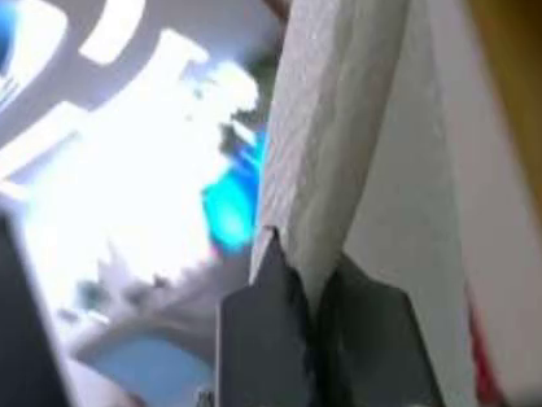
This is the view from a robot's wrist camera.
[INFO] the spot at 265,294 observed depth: 0.12 m.
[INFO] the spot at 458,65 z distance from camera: 1.40 m.
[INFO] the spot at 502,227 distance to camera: 1.40 m.
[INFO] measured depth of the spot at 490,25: 0.72 m.
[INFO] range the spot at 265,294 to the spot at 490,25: 0.66 m.
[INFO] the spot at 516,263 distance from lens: 1.39 m.
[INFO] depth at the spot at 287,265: 0.13 m.
